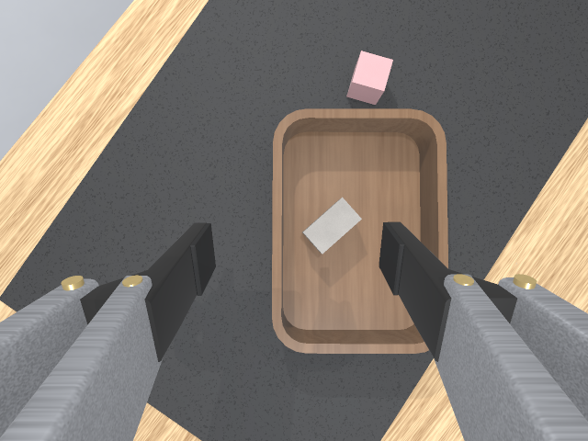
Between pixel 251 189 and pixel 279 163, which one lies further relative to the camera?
pixel 251 189

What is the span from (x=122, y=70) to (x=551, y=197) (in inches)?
16.78

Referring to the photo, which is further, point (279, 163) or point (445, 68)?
point (445, 68)

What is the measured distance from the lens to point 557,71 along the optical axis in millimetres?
293

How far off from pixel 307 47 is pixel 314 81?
0.03 m

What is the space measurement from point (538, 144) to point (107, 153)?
0.41 metres

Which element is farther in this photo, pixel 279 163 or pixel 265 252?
pixel 265 252

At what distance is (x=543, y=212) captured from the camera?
0.29m

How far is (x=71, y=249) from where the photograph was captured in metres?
0.29

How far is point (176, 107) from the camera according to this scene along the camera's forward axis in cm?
29.2

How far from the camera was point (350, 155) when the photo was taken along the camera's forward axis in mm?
287

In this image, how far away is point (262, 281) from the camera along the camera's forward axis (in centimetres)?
28.5

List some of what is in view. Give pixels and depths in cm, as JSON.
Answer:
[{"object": "tray", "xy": [380, 188], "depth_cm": 28.5}, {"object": "block", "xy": [332, 225], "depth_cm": 25.7}]

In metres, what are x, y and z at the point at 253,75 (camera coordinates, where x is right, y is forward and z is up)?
(-0.039, 0.293, 0.138)

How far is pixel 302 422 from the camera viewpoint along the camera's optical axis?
0.918 ft

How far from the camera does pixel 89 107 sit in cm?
29.3

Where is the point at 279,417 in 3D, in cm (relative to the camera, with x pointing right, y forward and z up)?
(-1.3, 28.0, -18.0)

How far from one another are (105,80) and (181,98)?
7.6 centimetres
